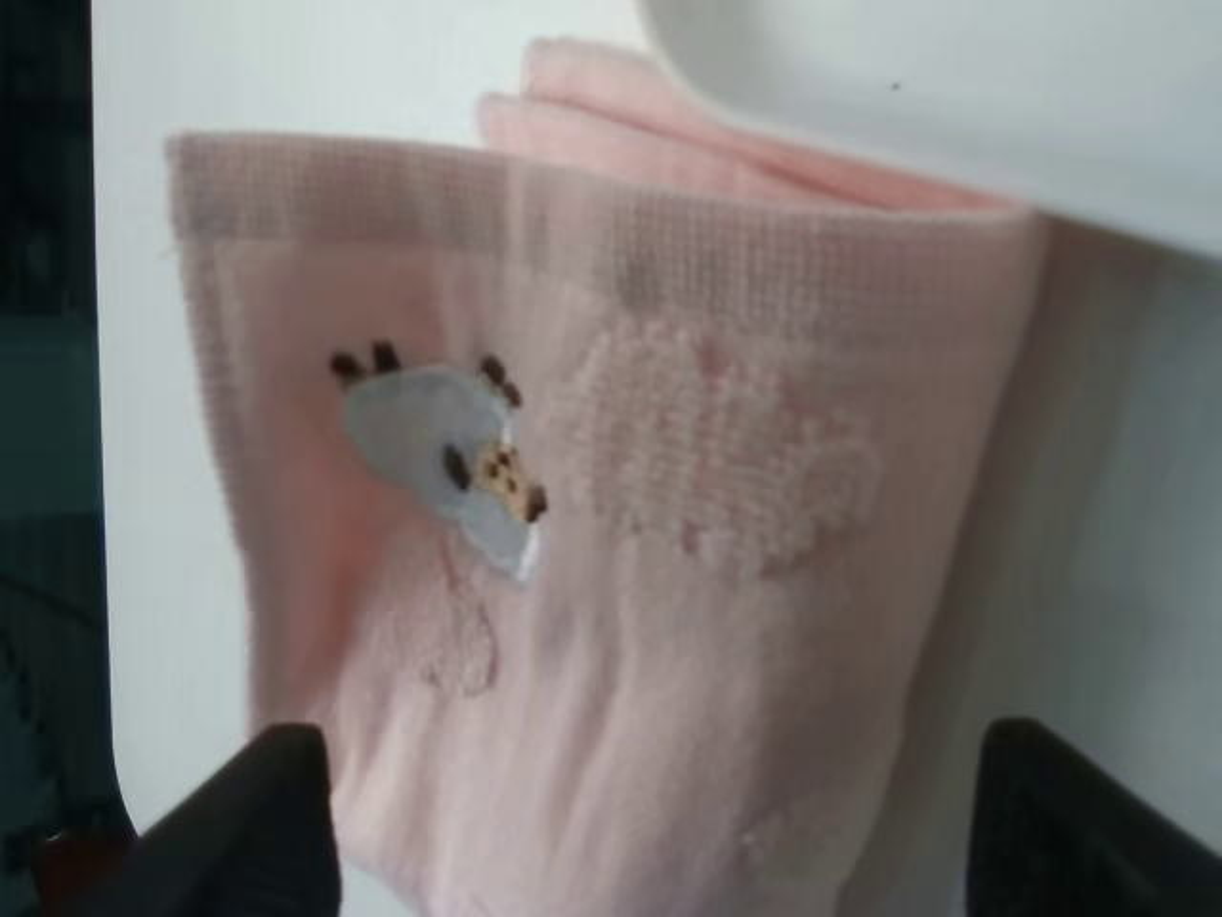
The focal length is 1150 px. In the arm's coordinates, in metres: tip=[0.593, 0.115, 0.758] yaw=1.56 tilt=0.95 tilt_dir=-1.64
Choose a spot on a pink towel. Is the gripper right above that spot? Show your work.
Pink towel: at (631, 707)
Going straight down, the gripper lands at: (804, 697)
Offset right in the picture ≈ -0.021 m
Offset up in the picture ≈ -0.008 m
Picture right, in the arm's axes = (cos(yaw), sin(yaw)) = (cos(1.56), sin(1.56)) = (0.011, 1.000)
Picture up, in the arm's axes = (-sin(yaw), cos(yaw)) = (-1.000, 0.011)
Move = offset right × picture right + offset up × picture up = -0.021 × (0.011, 1.000) + (-0.008) × (-1.000, 0.011) = (0.008, -0.021) m
Target = tip + move = (0.593, 0.115) + (0.008, -0.021) = (0.601, 0.094) m
Length of the move = √(0.008² + (-0.021)²) = 0.022 m
Lined up (within 0.02 m)? 0.022 ≥ 0.02, so no
